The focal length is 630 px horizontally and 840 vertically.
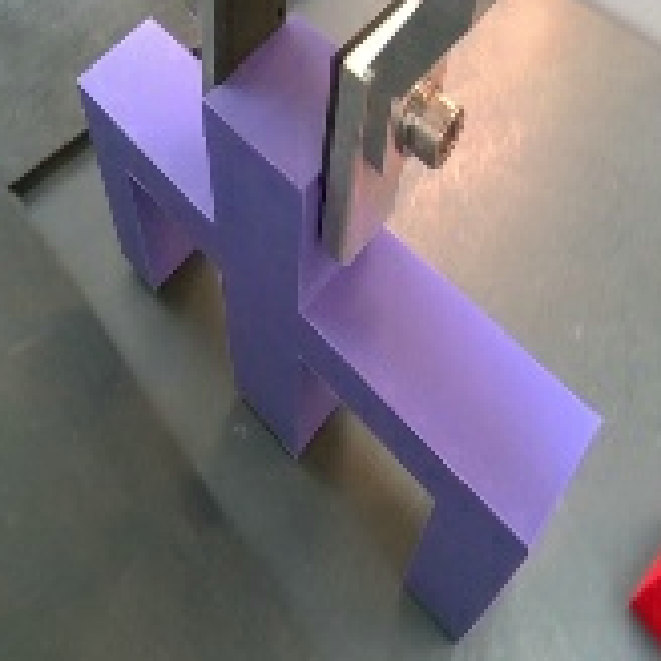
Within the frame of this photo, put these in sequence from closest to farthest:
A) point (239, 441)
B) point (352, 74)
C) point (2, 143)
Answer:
1. point (352, 74)
2. point (239, 441)
3. point (2, 143)

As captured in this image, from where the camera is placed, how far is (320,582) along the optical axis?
0.646 feet

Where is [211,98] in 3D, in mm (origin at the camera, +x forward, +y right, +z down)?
(144, -28, -41)

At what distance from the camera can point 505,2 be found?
313 mm

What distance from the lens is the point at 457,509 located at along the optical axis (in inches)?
6.22

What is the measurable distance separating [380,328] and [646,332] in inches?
4.88

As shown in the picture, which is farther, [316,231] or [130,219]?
[130,219]

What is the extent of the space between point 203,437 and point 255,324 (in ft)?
0.14

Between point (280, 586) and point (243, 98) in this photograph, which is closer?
point (243, 98)

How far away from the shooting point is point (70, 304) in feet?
0.71

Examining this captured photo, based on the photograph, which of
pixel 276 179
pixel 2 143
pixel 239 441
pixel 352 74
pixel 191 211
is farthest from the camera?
pixel 2 143

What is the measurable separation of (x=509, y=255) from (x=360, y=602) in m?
0.12

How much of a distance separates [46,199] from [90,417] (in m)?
0.11

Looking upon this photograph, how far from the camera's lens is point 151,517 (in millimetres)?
172

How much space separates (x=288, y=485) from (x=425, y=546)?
4.8 centimetres

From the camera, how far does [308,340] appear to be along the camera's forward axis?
0.17 m

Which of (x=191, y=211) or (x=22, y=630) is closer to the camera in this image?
(x=22, y=630)

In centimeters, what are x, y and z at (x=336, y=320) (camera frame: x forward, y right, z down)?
(16.4, 0.1, -0.2)

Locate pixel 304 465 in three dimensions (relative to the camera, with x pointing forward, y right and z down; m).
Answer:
(0.212, -0.009, 0.033)

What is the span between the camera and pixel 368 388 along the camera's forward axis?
158 millimetres

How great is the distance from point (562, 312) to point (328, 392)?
0.306ft

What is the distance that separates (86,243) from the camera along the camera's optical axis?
0.25 m

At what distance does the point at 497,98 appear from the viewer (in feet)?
0.94
